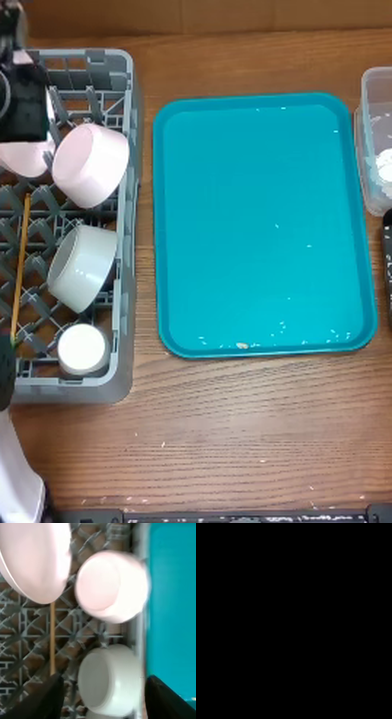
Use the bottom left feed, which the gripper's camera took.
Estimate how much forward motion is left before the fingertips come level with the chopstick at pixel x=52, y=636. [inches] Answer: 8.9
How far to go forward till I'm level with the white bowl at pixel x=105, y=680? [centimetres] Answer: 13.0
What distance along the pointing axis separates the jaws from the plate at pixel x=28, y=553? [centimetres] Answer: 18.8
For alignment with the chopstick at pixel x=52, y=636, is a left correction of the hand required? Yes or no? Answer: yes
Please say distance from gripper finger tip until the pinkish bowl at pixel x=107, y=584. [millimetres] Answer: 185
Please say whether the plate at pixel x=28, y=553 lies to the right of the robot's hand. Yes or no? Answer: no
